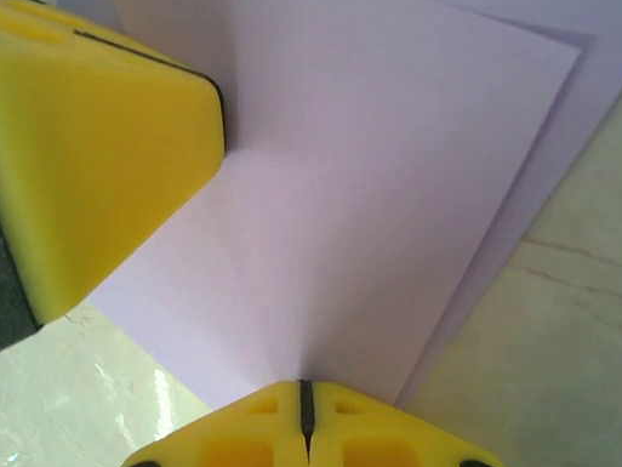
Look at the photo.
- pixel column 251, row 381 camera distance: 0.101 m
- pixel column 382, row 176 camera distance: 0.070 m
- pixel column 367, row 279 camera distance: 0.078 m
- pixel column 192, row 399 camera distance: 0.115 m
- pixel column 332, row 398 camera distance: 0.082 m
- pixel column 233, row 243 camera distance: 0.091 m
